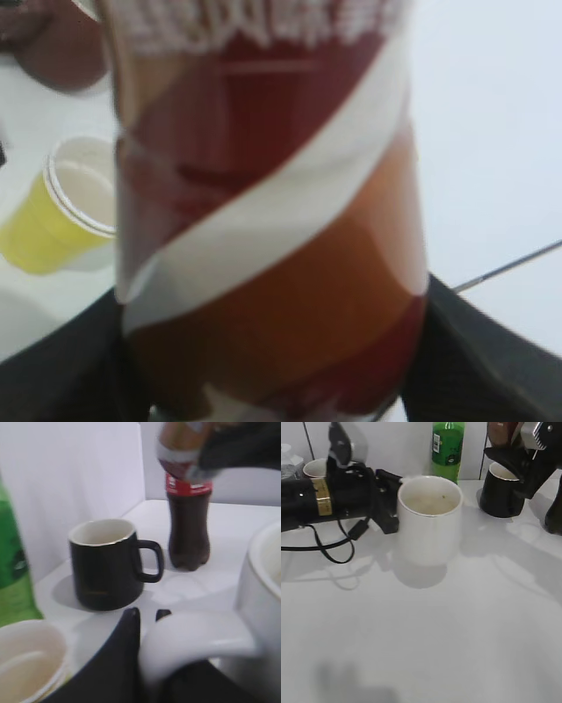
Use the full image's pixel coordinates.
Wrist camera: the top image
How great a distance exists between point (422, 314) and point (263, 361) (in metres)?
0.04

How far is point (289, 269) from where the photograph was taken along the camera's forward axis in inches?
2.65

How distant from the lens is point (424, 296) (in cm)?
9.1

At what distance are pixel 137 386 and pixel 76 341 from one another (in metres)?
0.02

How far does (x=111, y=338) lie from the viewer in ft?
0.26

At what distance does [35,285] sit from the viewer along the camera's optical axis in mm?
294

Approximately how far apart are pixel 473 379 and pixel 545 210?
0.46 m

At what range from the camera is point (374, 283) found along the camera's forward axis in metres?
0.08

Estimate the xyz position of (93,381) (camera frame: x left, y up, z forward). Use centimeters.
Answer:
(3.2, -3.1, 7.2)

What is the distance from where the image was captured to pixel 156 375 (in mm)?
81

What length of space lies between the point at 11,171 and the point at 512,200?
0.47 metres

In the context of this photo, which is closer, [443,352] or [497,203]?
[443,352]

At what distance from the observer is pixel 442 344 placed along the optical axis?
80 millimetres

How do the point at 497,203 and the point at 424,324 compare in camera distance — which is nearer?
the point at 424,324

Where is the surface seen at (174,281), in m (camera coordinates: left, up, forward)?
(0.018, -0.014, 0.071)

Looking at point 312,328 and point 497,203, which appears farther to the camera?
point 497,203

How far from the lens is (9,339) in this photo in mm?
263
